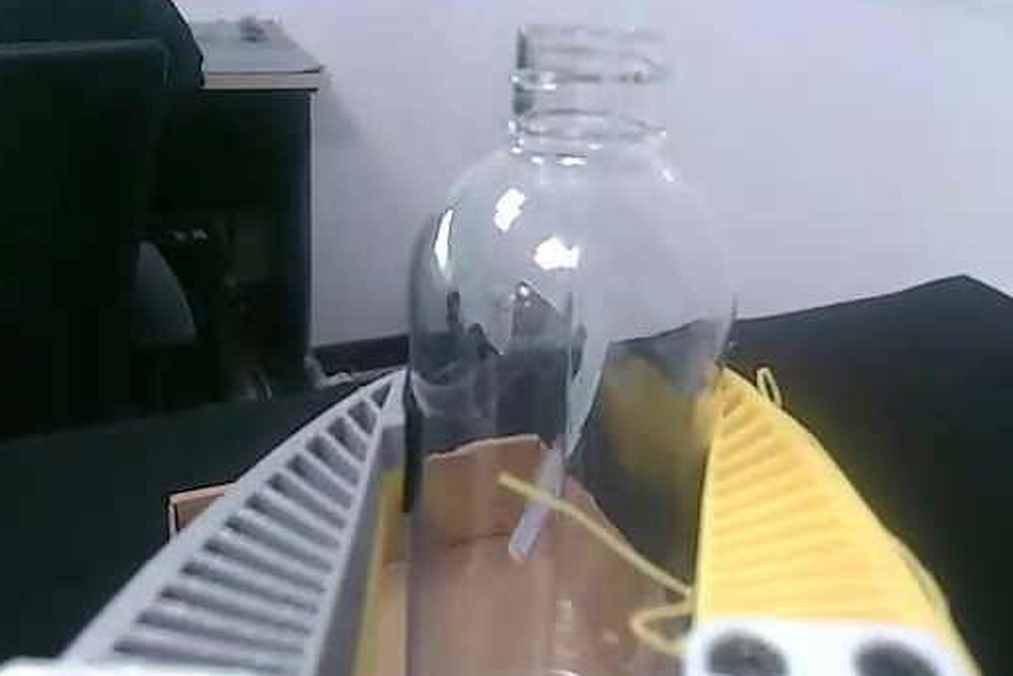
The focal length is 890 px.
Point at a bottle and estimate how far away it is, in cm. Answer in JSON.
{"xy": [570, 308], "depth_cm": 10.3}
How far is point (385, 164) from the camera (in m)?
1.761
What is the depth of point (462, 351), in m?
0.108
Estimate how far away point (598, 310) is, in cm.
10.3
